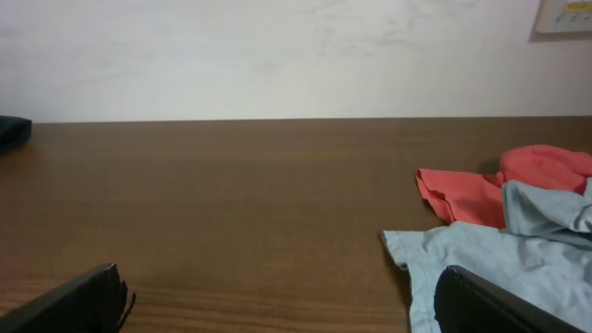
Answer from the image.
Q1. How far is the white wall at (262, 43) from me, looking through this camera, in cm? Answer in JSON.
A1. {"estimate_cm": 55}

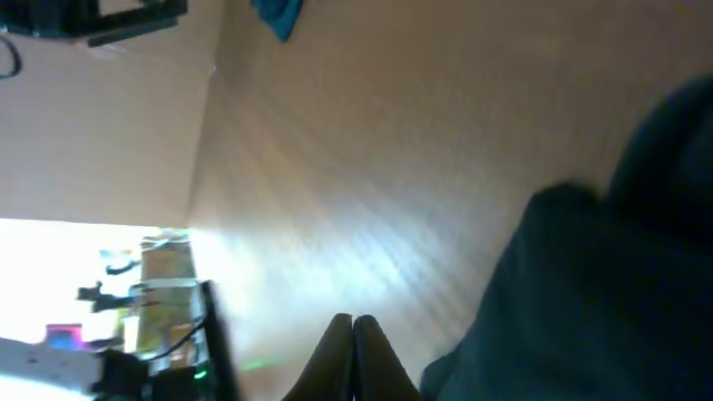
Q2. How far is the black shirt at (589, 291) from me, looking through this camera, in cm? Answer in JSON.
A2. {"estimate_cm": 13}

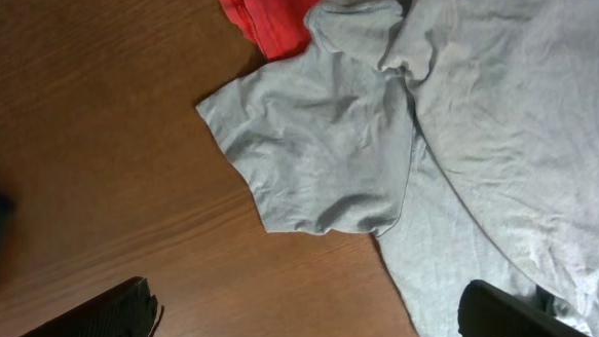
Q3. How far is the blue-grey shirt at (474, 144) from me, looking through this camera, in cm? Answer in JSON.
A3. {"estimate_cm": 29}

